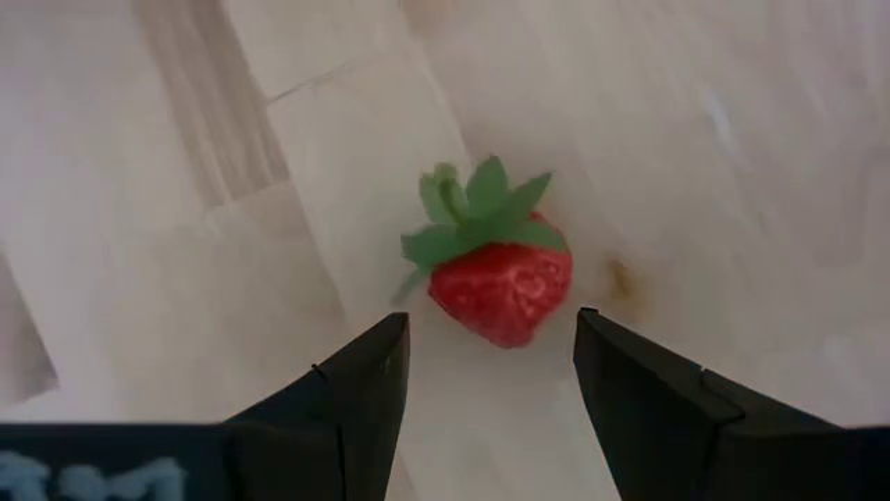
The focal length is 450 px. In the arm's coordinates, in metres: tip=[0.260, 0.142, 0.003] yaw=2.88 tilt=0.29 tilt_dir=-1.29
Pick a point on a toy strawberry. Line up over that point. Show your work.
Toy strawberry: pixel (490, 252)
Where the gripper would land: (489, 329)
Gap right in the image ≈ -0.001 m
Gap up in the image ≈ 0.018 m
Image right, in the arm's axes = (cos(yaw), sin(yaw)) = (cos(2.88), sin(2.88)) = (-0.966, 0.259)
Image up, in the arm's axes = (-sin(yaw), cos(yaw)) = (-0.259, -0.966)
Move = gap right × image right + gap up × image up = -0.001 × (-0.966, 0.259) + 0.018 × (-0.259, -0.966) = (-0.004, -0.018) m
Target = tip + move = (0.260, 0.142) + (-0.004, -0.018) = (0.256, 0.124) m
Length of the move = √((-0.004)² + (-0.018)²) = 0.018 m
Lined up to begin with (within 0.02 m)? 0.018 < 0.02, so yes
